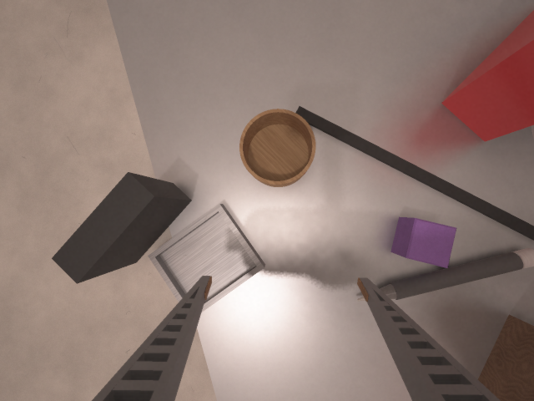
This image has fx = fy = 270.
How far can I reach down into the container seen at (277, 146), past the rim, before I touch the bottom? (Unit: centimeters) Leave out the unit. 2.6
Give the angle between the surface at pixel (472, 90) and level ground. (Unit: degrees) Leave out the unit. 90
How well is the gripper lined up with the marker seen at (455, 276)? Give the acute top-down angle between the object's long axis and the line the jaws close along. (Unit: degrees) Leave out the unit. 16
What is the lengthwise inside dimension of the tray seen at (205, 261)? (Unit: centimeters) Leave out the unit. 6.3
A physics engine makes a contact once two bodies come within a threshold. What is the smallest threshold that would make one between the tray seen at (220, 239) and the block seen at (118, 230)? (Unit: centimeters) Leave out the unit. 0.7
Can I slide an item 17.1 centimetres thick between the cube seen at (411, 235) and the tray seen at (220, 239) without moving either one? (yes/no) no
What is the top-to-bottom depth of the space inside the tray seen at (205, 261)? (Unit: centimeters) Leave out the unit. 0.8
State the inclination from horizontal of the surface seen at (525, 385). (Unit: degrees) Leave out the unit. 90
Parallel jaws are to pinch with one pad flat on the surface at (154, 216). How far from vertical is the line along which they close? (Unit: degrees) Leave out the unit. 90
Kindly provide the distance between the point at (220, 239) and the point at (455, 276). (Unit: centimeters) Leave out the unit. 17.9
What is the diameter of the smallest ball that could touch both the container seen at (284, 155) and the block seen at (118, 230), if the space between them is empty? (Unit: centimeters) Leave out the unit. 5.4
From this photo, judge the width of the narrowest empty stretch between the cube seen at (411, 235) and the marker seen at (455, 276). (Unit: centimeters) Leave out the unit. 0.7
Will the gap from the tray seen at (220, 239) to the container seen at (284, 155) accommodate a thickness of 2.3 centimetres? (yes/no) yes
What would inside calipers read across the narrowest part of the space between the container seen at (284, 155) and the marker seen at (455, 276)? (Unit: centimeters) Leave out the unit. 10.2
